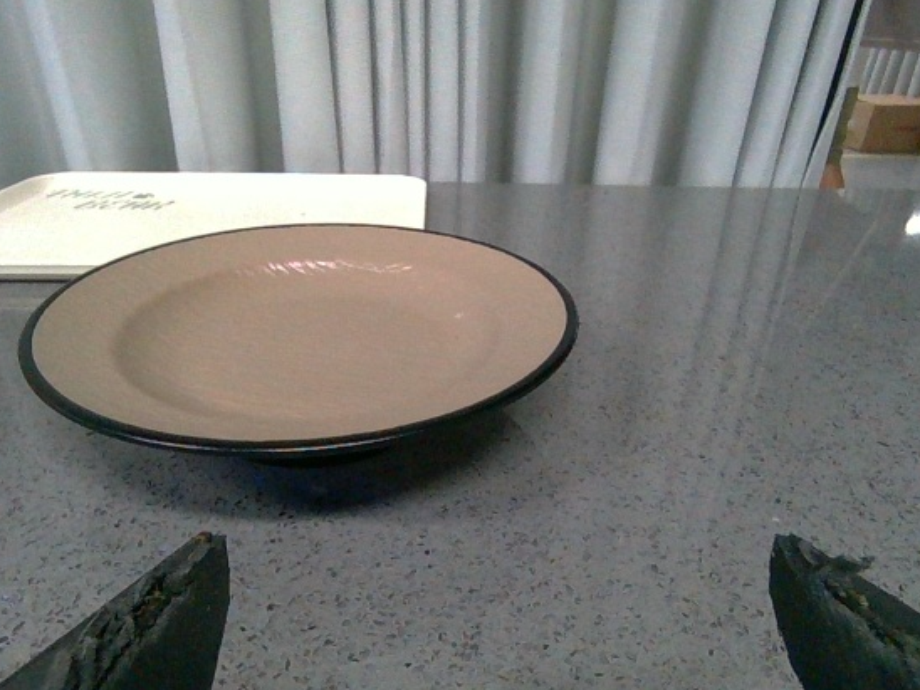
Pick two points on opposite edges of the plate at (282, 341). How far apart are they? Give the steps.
Actual size ≈ 20.5 cm
Edge pixels: (21, 357), (576, 326)
Size in the image = √((576 − 21)² + (357 − 326)²) = 556 px
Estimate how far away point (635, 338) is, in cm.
37.4
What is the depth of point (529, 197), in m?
0.663
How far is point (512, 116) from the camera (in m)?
0.683
